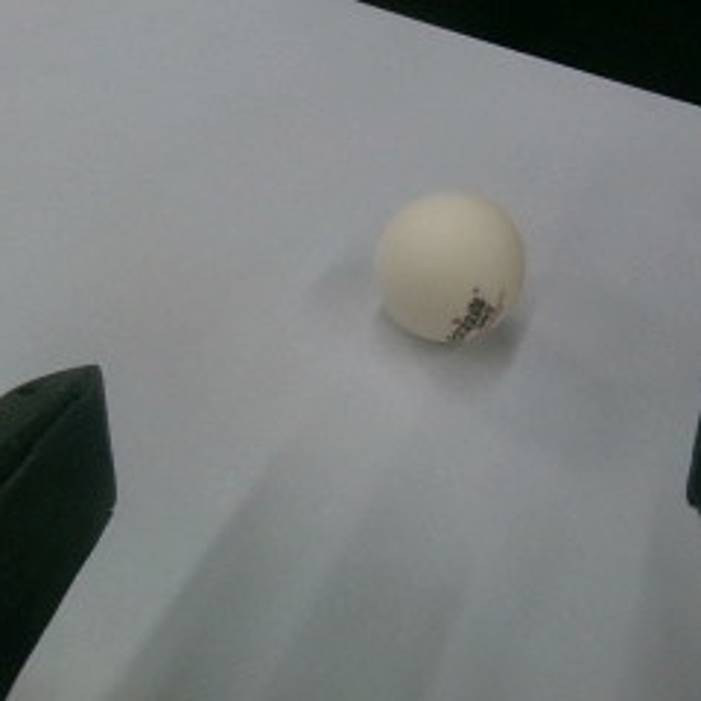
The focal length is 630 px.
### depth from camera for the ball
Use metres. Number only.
0.151

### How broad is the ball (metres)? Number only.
0.037

